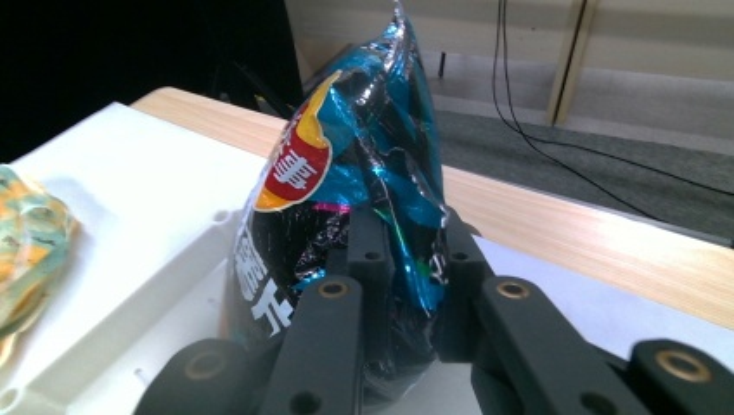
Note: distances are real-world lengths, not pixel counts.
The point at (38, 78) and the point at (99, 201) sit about 37 in from each other.
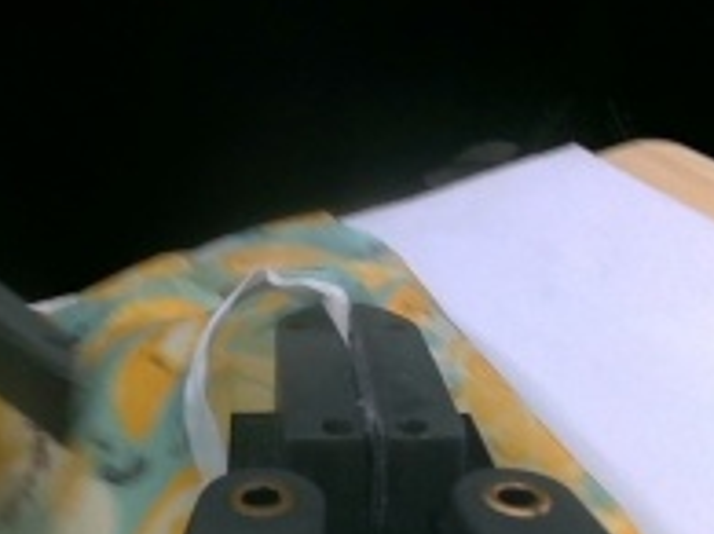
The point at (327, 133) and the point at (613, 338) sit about 36 in from each other.
